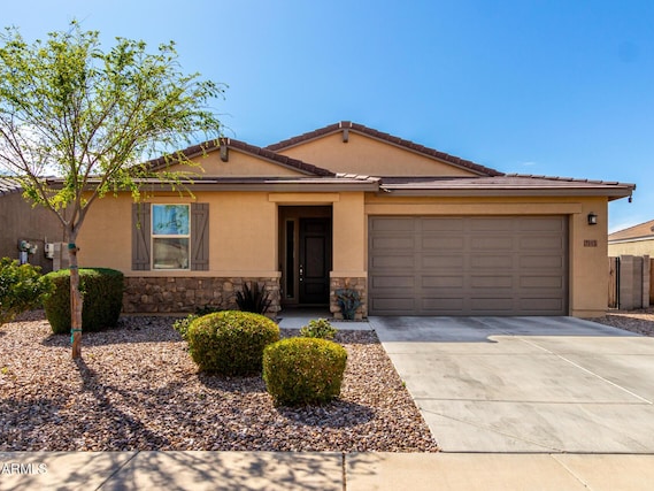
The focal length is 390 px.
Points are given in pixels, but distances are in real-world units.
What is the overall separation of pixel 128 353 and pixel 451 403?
4754 mm

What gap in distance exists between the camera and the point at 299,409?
394cm

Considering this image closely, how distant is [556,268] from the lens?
381 inches

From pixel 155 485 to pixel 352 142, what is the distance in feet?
40.1

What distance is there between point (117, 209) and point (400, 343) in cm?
723

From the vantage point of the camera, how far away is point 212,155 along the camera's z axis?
10.0 metres

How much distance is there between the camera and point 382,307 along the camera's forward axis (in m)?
9.72

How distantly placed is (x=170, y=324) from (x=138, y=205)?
2962 millimetres

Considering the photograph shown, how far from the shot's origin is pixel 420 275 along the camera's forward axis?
9.69m

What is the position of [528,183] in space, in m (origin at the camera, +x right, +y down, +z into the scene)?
(5.12, -1.58, 9.90)

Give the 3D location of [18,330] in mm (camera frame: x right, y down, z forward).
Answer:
(-6091, 1682, 7881)

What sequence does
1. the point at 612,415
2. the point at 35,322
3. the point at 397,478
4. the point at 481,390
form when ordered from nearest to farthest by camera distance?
the point at 397,478 < the point at 612,415 < the point at 481,390 < the point at 35,322

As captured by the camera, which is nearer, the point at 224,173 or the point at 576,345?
the point at 576,345

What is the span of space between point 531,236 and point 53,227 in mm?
16956

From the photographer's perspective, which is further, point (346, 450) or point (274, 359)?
point (274, 359)

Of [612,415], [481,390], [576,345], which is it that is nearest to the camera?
[612,415]

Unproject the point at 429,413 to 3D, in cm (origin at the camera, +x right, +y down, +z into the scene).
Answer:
(103, 169, 393)

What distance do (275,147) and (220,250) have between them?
18.3 feet

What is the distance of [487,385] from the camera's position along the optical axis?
475 centimetres

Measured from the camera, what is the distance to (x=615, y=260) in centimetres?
1175

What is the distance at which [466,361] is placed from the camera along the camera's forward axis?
5740 mm

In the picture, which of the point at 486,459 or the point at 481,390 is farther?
the point at 481,390

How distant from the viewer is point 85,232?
942 cm
